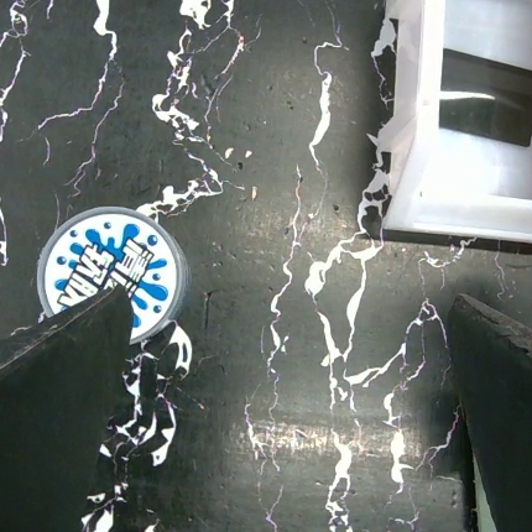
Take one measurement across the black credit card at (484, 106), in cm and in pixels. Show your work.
Physical span ≈ 5.2 cm
Endpoints: (478, 136), (495, 62)
Apparent span = √((495 − 478)² + (136 − 62)²) = 76 px
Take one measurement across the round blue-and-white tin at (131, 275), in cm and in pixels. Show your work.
Physical span ≈ 6.5 cm
Endpoints: (45, 249), (184, 292)
Apparent span = √((184 − 45)² + (292 − 249)²) = 145 px
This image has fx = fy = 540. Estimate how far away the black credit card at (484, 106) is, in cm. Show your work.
Depth = focal length × physical span / apparent span = 540 × 5.2 / 76 = 36.9 cm
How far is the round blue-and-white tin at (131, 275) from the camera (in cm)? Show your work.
Depth = focal length × physical span / apparent span = 540 × 6.5 / 145 = 24.2 cm
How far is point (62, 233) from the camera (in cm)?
24.0
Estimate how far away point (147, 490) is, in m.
0.299
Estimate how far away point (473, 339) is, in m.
0.128
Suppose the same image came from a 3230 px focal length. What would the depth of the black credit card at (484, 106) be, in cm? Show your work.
Depth = focal length × physical span / apparent span = 3230 × 5.2 / 76 = 221.0 cm
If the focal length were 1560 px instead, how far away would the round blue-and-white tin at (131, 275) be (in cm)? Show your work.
Depth = focal length × physical span / apparent span = 1560 × 6.5 / 145 = 69.9 cm
